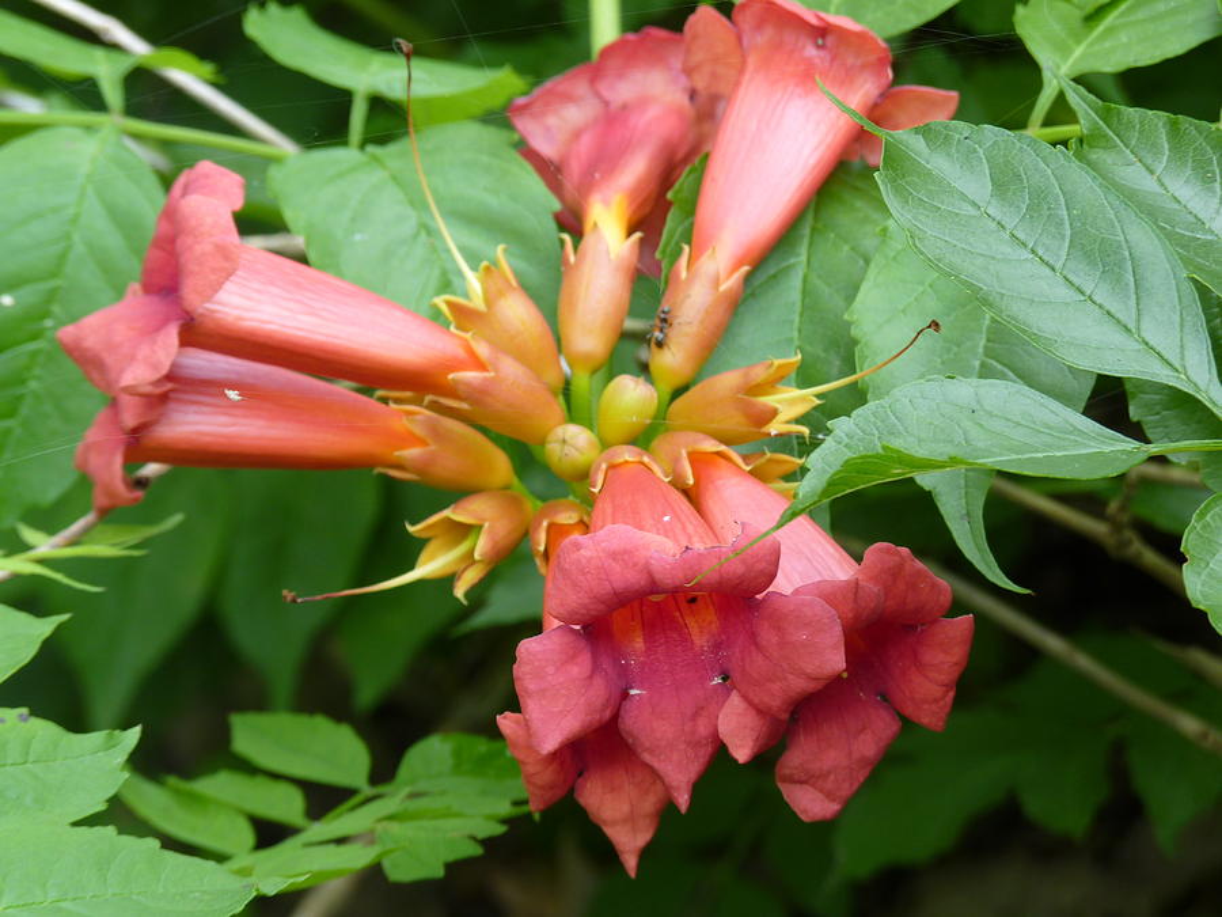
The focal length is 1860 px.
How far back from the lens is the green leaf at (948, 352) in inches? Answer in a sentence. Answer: The photo places the green leaf at (948, 352) at a depth of 11.3 inches.
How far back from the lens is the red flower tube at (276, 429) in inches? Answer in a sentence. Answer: The photo places the red flower tube at (276, 429) at a depth of 11.9 inches.
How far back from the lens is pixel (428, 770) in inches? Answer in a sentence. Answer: The photo places pixel (428, 770) at a depth of 13.1 inches.
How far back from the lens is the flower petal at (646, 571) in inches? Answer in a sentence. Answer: The photo places the flower petal at (646, 571) at a depth of 10.0 inches.
